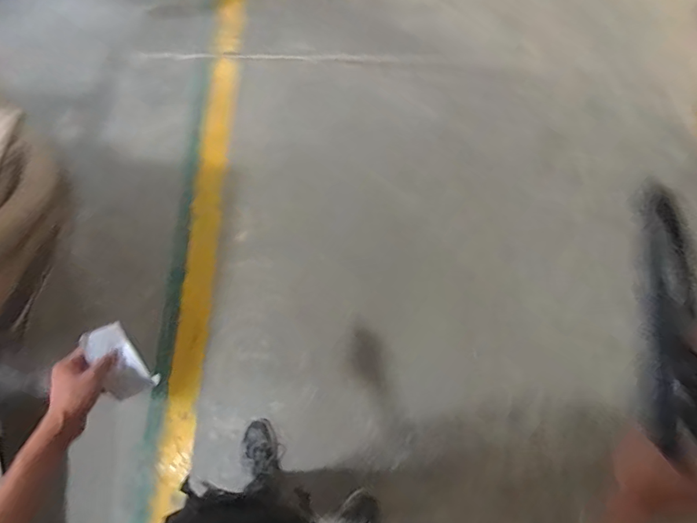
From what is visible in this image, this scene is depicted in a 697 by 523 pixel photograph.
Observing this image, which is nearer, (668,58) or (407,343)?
(407,343)

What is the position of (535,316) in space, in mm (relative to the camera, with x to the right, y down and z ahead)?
(651, 190, 1606)

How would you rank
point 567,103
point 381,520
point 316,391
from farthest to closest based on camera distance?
point 567,103, point 316,391, point 381,520

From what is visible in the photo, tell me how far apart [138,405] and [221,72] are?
53.38 inches

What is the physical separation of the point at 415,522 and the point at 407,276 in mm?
781

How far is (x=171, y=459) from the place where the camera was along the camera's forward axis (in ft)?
4.767

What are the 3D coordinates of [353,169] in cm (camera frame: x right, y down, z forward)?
(2.2, -36.4, 182.5)

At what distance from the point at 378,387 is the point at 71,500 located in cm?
99.2

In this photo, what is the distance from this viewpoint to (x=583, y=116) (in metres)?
2.105

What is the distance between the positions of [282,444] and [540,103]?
73.87 inches

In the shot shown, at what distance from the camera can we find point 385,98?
6.718 feet

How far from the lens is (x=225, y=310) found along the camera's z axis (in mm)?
1588

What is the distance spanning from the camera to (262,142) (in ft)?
5.875

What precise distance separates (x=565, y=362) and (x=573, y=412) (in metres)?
0.156

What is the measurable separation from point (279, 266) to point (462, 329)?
67.0 cm

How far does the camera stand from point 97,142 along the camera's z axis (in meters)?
1.798

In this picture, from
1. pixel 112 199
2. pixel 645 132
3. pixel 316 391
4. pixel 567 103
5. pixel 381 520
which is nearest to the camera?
pixel 381 520

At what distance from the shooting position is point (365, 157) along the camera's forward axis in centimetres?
187.2

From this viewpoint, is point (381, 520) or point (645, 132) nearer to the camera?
point (381, 520)

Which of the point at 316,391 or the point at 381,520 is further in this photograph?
the point at 316,391

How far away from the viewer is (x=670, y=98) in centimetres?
212.2

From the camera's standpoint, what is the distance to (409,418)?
1.469 meters

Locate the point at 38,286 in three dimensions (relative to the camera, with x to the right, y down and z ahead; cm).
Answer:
(-111.8, 8.9, 166.8)
